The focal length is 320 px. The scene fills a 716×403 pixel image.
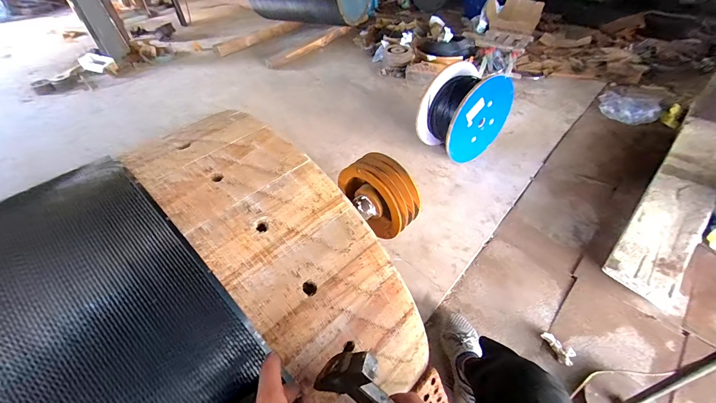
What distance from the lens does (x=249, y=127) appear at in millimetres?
462

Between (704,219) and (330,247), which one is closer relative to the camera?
(330,247)

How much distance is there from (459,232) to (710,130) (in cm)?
139.6

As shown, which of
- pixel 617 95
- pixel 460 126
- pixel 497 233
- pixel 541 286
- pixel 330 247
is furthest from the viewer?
pixel 617 95

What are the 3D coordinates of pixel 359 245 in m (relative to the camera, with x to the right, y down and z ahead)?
(0.002, 0.056, 0.408)

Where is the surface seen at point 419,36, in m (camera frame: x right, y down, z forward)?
(0.490, -1.305, 2.521)

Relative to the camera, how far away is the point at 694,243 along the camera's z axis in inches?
41.53

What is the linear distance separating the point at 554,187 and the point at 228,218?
146.4cm

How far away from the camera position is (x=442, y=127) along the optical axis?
1.487 meters

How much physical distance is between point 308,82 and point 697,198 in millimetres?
2008

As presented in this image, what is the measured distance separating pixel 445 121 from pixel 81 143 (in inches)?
80.49

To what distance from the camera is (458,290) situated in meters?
1.084

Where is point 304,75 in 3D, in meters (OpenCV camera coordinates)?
(-0.372, -0.871, 2.203)

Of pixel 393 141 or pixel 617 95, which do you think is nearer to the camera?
pixel 393 141

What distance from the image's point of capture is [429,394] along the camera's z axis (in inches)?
27.60

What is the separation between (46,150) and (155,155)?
2062 mm

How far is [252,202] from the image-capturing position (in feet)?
1.259

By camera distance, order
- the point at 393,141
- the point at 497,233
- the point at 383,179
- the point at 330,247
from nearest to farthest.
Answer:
1. the point at 330,247
2. the point at 383,179
3. the point at 497,233
4. the point at 393,141

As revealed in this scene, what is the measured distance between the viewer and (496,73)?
7.140ft

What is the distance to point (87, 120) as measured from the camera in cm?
200.5

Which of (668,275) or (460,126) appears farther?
(460,126)

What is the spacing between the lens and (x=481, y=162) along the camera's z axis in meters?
1.572

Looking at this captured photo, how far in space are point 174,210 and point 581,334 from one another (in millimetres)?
1142
